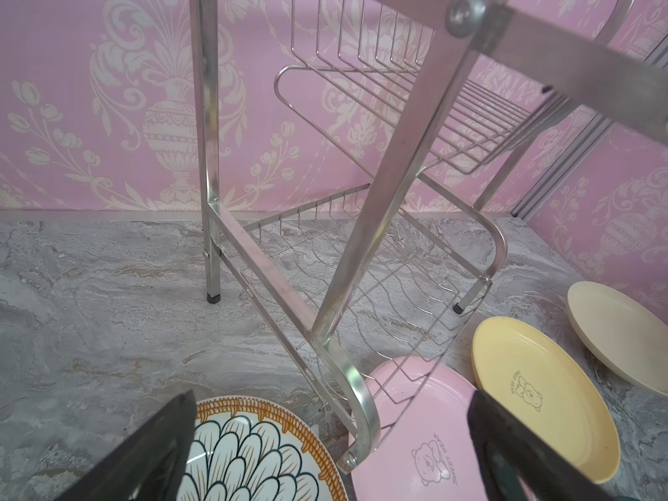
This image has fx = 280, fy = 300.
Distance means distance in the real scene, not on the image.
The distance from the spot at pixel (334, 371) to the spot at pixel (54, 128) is 43 centimetres.
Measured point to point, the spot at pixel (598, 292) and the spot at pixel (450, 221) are 30 centimetres apart.
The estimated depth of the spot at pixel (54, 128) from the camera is 34 centimetres.
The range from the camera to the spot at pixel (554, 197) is 77 centimetres.
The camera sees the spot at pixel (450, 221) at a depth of 67 centimetres.
